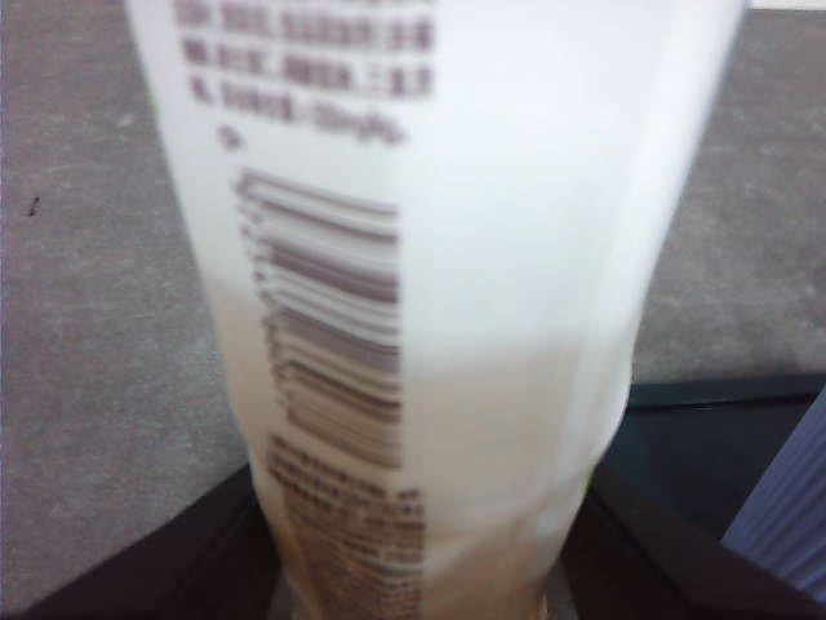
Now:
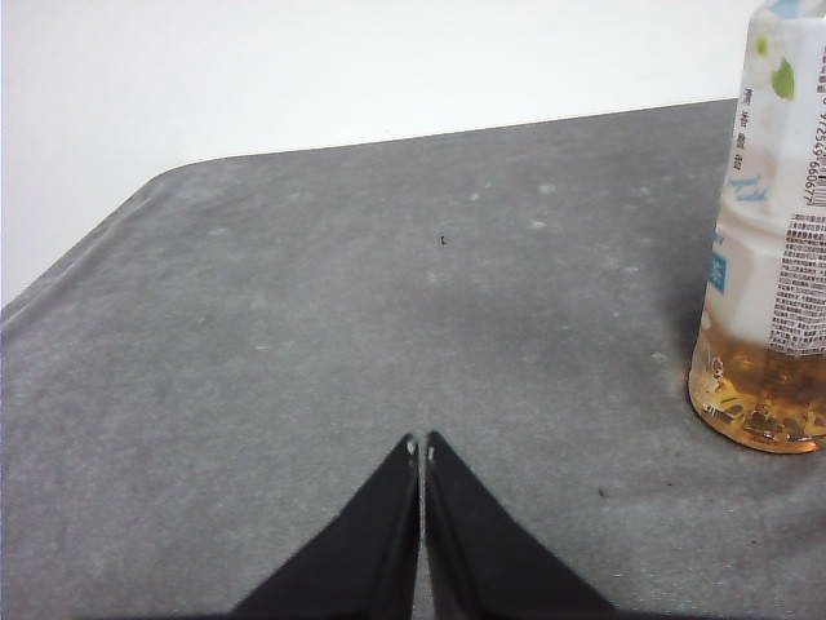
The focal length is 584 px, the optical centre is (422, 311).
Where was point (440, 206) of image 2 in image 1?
[63, 134]
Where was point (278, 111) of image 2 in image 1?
out of view
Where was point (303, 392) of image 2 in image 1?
out of view
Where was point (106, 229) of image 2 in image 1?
out of view
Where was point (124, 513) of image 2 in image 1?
out of view
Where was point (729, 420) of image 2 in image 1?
out of view
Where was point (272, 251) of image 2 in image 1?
out of view
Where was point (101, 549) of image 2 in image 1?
out of view
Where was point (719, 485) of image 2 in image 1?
out of view
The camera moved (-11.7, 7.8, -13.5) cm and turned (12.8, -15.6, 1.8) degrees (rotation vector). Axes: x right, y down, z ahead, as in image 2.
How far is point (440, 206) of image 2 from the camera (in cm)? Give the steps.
Same point in image 1: (63, 134)
Lens distortion: small
With the camera's turn undone = (63, 134) rotated by (-12.8, 15.6, -1.8) degrees = (261, 289)
Shift in x = 261 − 440 = -179 px
Pixels from centre = 261 − 422 = -161 px
Depth = (focal length × move right − pixels from centre × move ahead) / shift = (584 × (-11.7) − (-161) × (-13.5)) / (-179) = (-6832.8 − 2173.5) / (-179) = -9006.3 / (-179) = 50.3 cm
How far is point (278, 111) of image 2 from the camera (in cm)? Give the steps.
Same point in image 1: out of view, so can't triangulate
Estimated depth ≈ 65.9 cm
